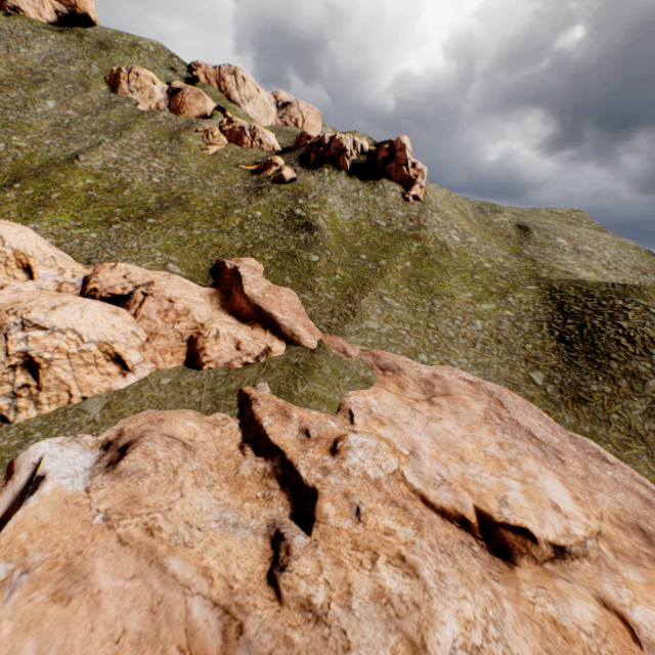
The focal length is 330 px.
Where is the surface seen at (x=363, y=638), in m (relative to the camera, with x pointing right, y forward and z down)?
(1.16, 10.48, 9.94)

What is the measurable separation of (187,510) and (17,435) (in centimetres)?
1604

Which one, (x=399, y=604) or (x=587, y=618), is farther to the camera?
(x=587, y=618)

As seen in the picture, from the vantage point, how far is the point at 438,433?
71.2 ft

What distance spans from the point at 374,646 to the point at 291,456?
28.4ft

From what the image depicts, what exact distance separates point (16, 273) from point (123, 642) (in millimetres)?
33759

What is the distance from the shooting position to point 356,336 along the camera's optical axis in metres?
30.3

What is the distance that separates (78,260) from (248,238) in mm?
19250

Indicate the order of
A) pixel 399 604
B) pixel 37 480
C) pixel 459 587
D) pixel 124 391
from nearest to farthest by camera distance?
pixel 399 604 → pixel 459 587 → pixel 37 480 → pixel 124 391

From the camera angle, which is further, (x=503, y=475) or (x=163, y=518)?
(x=503, y=475)

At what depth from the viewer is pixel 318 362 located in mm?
27031

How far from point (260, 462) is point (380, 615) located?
9469 millimetres

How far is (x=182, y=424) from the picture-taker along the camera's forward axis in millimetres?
20266

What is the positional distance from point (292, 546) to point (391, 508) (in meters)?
4.92

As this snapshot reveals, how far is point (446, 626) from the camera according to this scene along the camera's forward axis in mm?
11234

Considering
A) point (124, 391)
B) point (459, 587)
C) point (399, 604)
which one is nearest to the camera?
point (399, 604)

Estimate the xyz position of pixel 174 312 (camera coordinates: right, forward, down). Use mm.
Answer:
(-13366, 28609, -1296)

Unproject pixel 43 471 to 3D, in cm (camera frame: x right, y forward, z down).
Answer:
(-1226, 1414, 621)

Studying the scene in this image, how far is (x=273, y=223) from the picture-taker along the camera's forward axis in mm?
47312

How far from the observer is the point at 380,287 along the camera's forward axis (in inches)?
1462

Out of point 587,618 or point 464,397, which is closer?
point 587,618

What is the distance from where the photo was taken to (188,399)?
80.2 feet

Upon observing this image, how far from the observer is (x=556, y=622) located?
13.6m
